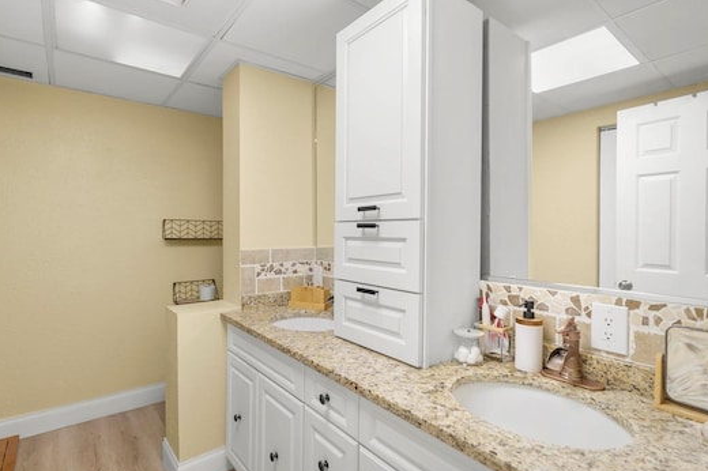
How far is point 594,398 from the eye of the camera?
1.03m

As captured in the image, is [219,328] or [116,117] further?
[116,117]

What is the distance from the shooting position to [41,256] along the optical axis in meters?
2.61

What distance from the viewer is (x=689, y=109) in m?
0.99

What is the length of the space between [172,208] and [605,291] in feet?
9.73

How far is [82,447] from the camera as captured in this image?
2.45 metres

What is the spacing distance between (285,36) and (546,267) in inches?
65.0

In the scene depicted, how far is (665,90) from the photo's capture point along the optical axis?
103 cm

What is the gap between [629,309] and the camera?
3.57 feet

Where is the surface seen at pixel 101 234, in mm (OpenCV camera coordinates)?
(-1818, -8, 2811)

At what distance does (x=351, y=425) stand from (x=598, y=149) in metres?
1.16

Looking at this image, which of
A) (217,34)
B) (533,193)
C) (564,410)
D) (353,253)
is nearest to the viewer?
(564,410)

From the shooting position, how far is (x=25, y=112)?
99.8 inches

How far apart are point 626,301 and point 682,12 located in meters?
0.83

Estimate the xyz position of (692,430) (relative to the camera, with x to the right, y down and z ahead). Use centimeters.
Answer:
(79, 45, 87)

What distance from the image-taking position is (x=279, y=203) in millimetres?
2437

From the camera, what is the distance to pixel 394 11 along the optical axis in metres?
1.35

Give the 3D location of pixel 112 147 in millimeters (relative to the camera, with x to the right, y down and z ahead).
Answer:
(-1758, -643, 2834)

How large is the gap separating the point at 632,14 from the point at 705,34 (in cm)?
25

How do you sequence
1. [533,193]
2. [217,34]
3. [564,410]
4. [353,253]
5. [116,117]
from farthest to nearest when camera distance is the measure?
[116,117] > [217,34] > [353,253] > [533,193] > [564,410]

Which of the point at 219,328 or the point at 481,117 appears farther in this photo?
the point at 219,328

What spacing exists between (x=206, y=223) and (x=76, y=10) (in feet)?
5.58
